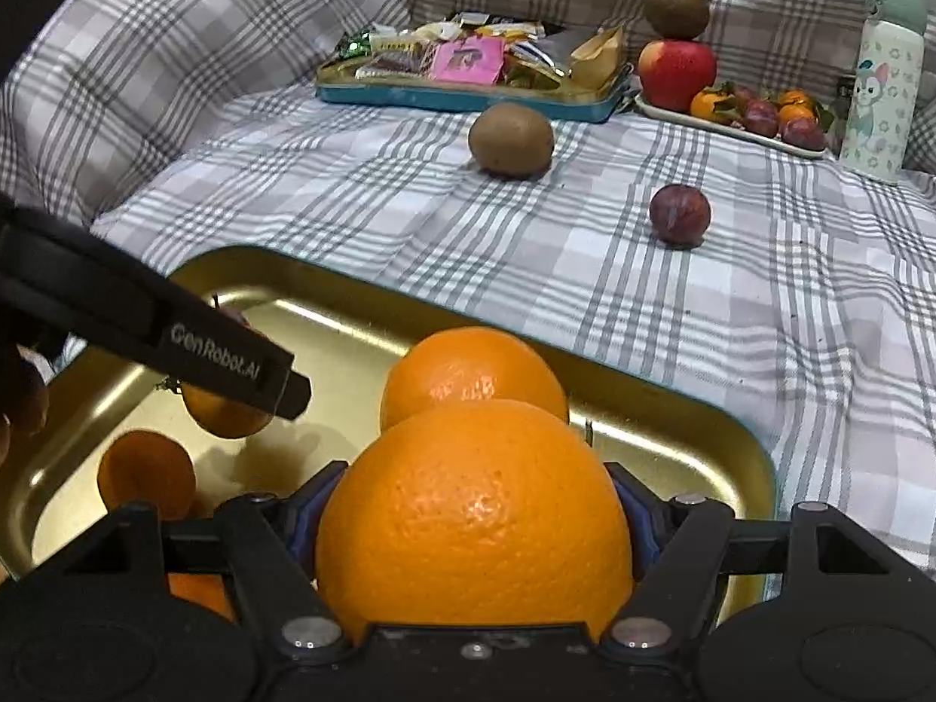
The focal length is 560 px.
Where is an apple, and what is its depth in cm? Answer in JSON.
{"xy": [674, 69], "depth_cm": 45.5}
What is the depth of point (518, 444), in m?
0.096
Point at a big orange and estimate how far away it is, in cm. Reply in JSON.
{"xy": [476, 515], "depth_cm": 8.5}
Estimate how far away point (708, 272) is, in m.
0.300
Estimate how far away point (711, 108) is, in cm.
44.3
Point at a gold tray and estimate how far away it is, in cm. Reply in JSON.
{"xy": [343, 328], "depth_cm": 28.6}
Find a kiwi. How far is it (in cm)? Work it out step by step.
Position in the image: (510, 141)
Edge pixels: (469, 132), (553, 147)
Apparent size = √((553 − 469)² + (147 − 132)²) = 85 px
Physical size ≈ 5.8 cm
Depth = focal length × physical size / apparent size = 560 × 5.8 / 85 = 38.2 cm
